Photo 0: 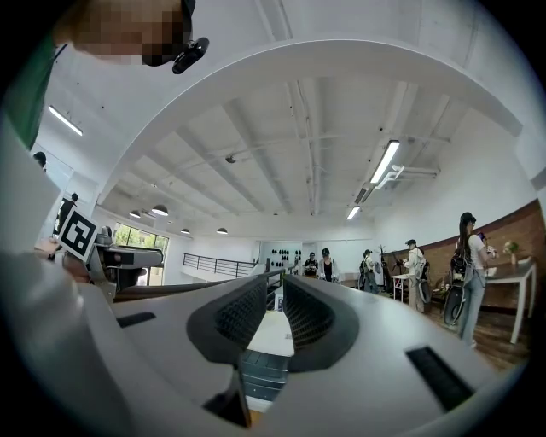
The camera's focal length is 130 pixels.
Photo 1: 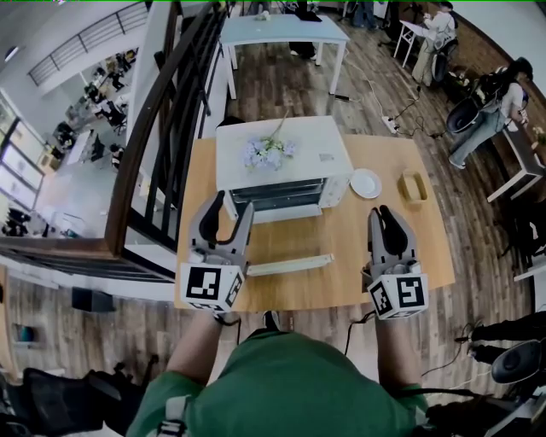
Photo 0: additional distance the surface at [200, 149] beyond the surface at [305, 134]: 2.0 feet
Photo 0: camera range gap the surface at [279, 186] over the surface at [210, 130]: 7.1 feet
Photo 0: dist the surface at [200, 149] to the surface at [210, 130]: 2.6 feet
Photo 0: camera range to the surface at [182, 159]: 10.8 feet
